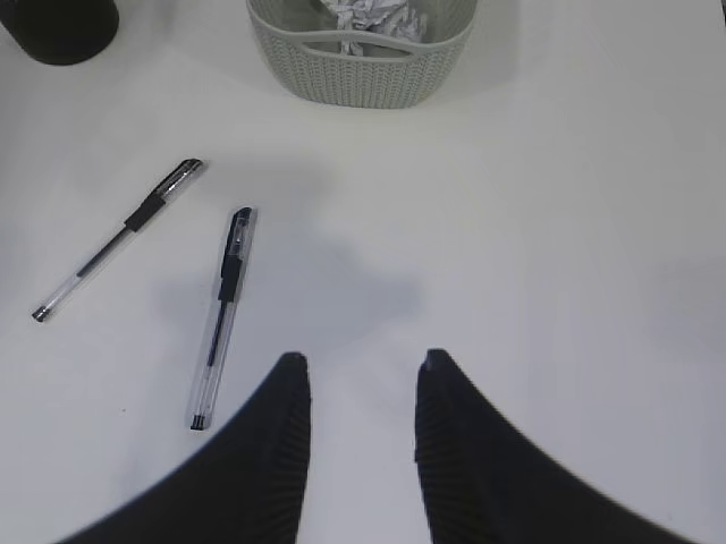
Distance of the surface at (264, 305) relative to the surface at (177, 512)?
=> The straight-line distance between the surface at (177, 512) and the surface at (264, 305) is 31.6 cm.
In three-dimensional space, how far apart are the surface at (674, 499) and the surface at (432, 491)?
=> From the surface at (674, 499) to the surface at (432, 491) it is 32.1 cm.
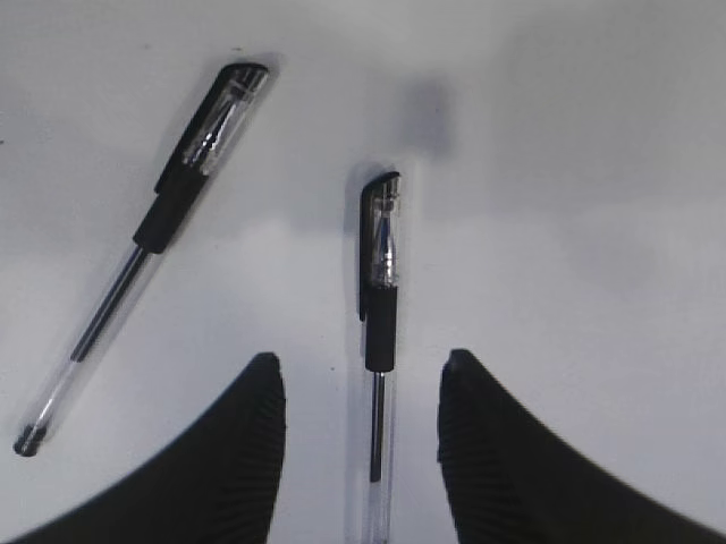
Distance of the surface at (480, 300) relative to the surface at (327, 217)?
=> The straight-line distance between the surface at (327, 217) and the surface at (480, 300) is 6.2 cm.
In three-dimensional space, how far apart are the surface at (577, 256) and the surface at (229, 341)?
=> From the surface at (577, 256) to the surface at (229, 341) it is 12.5 cm.
